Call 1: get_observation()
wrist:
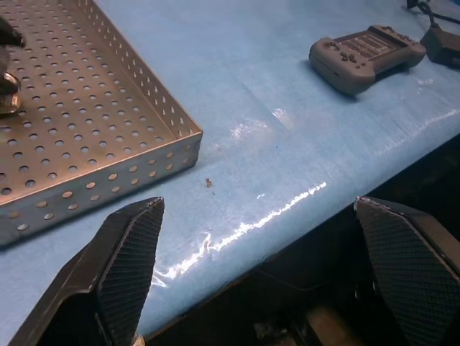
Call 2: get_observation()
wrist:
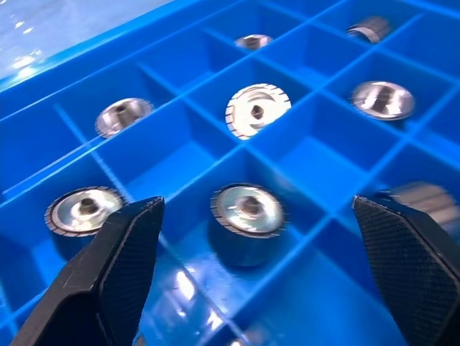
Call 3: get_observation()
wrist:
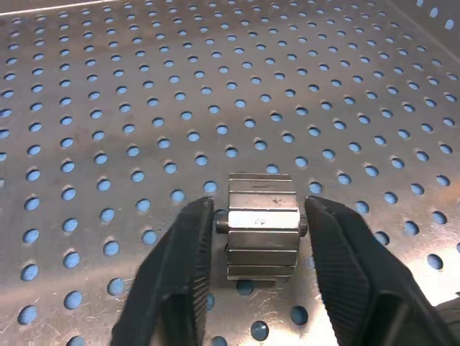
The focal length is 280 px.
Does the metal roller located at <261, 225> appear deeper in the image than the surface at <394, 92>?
nope
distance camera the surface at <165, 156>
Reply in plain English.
15.2 cm, roughly.
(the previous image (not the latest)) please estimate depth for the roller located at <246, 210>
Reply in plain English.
Approximately 12.9 cm.
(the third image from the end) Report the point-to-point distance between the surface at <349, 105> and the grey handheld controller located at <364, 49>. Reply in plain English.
7.5 cm or so.
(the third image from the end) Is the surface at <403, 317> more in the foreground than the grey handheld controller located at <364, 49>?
yep
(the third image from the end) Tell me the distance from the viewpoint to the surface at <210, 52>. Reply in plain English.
I'd estimate 33.4 cm.
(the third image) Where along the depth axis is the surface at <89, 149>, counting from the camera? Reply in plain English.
The camera is 15.3 cm from the surface at <89, 149>.
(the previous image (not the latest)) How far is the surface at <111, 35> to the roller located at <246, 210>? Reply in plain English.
It comes to 12.6 cm.
